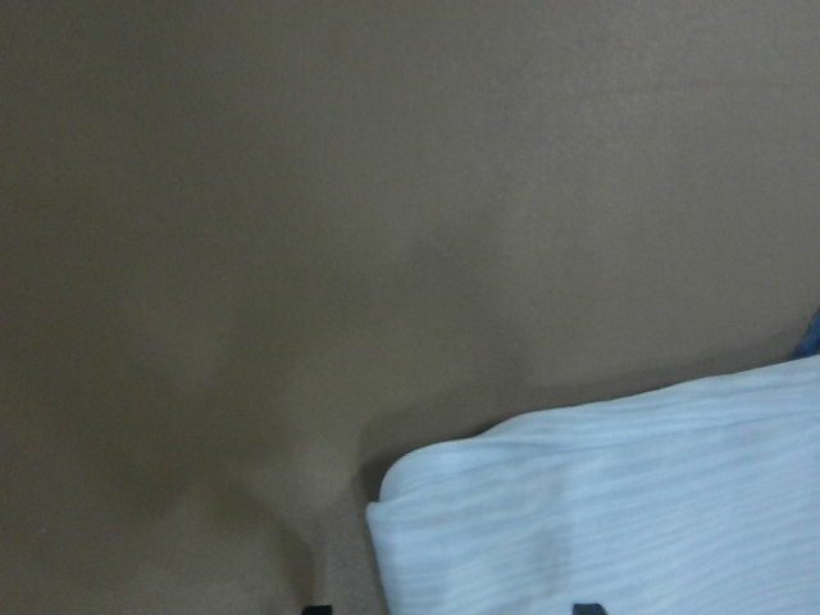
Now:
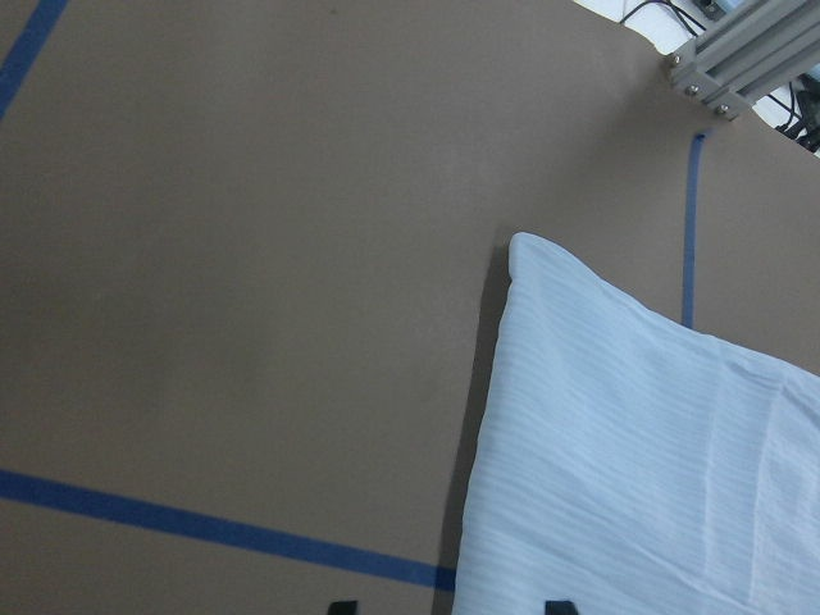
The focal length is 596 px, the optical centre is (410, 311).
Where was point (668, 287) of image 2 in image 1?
out of view
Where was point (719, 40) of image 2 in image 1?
out of view
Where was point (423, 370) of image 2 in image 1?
out of view
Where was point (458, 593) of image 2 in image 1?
out of view
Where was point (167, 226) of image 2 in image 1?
out of view
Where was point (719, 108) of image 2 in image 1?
out of view
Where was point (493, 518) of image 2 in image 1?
out of view
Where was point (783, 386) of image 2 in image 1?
out of view
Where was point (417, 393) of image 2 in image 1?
out of view
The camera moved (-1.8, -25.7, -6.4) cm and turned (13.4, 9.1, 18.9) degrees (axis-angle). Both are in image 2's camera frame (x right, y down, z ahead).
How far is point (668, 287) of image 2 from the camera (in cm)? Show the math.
Same point in image 1: out of view, so can't triangulate
Estimated depth ≈ 39.7 cm
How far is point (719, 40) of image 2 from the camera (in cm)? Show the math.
Same point in image 1: out of view, so can't triangulate
Estimated depth ≈ 41.7 cm
